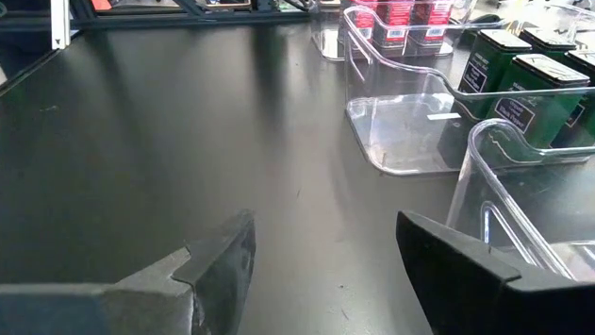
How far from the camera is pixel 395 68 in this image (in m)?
0.220

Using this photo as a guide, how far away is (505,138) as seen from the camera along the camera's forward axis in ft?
0.525

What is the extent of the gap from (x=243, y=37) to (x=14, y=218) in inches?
18.48

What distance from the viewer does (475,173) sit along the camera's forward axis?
0.140 m

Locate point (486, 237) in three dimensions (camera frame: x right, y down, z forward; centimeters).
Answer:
(8.5, 3.1, 13.5)

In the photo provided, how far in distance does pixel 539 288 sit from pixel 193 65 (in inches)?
20.24

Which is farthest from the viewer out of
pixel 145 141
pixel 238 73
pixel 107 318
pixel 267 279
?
pixel 238 73

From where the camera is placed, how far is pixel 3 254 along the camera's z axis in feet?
0.725

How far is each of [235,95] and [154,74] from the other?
0.151m

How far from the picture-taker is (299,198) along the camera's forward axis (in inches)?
10.34

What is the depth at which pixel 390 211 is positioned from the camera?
0.251m

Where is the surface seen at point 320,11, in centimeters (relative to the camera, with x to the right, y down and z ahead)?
(4.1, -28.0, 54.8)

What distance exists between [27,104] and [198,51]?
10.05 inches

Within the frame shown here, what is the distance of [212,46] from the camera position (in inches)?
21.68

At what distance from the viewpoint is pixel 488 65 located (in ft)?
1.051

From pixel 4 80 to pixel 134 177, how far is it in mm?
345

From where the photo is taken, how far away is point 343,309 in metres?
0.189

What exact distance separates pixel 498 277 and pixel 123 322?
6.5 cm

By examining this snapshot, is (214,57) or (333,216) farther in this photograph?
(214,57)

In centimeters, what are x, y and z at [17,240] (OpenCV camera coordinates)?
(-21.2, 5.5, 23.0)

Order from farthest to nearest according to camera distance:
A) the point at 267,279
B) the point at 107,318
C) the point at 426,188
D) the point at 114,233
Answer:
the point at 426,188, the point at 114,233, the point at 267,279, the point at 107,318

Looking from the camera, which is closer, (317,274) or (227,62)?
(317,274)

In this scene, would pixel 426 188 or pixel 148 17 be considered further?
pixel 148 17
